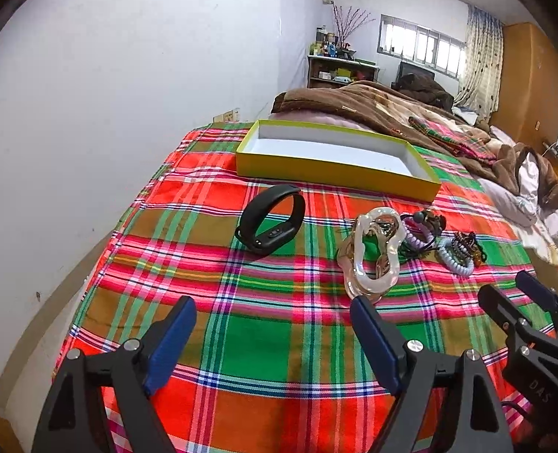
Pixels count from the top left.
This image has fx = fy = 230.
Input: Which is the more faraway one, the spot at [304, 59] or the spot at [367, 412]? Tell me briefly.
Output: The spot at [304, 59] is further away.
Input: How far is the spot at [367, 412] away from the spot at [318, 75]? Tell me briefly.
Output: Best guess: 2647 millimetres.
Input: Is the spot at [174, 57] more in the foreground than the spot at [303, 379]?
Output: Nope
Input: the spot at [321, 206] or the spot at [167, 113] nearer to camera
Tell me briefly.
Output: The spot at [321, 206], it seems.
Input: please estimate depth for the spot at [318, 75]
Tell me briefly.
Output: 2042 millimetres.
